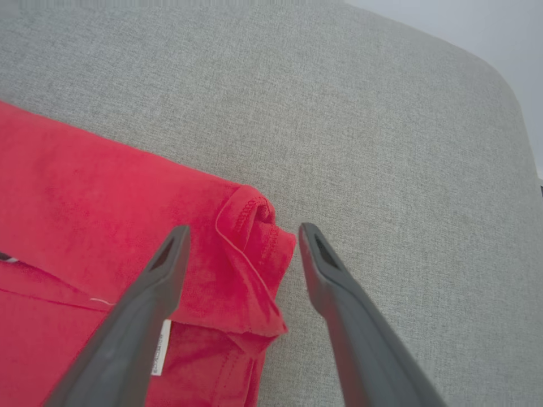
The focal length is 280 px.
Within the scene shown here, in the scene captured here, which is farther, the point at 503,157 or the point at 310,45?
the point at 503,157

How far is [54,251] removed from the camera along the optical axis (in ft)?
0.449

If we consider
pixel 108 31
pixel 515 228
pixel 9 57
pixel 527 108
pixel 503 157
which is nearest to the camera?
pixel 9 57

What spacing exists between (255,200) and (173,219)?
0.047 meters

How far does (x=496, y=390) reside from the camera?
0.627 ft

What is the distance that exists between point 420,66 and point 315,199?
0.696 feet

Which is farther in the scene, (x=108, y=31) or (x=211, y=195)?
(x=108, y=31)

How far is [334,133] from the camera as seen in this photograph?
0.228m

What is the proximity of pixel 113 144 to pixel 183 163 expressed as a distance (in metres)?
0.042

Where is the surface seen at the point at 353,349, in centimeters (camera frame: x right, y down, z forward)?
(2.0, 3.5, 6.4)

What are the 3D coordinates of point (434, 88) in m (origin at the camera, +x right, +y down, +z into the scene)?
(0.164, -0.116, 0.294)

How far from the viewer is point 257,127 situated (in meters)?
0.209

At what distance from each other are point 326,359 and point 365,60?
0.264 m

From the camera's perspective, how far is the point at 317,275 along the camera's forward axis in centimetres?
8.6

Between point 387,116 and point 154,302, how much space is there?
0.820ft

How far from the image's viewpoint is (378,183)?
0.731 feet

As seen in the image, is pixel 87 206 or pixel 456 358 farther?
pixel 456 358

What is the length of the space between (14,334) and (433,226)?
0.287 metres

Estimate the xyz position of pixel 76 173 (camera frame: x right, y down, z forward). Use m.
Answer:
(-0.109, -0.017, 0.147)

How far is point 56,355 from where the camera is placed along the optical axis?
133mm

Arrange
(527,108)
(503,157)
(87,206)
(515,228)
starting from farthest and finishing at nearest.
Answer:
(527,108) → (503,157) → (515,228) → (87,206)

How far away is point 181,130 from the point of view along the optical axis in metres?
0.191

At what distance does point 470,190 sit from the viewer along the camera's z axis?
0.831ft
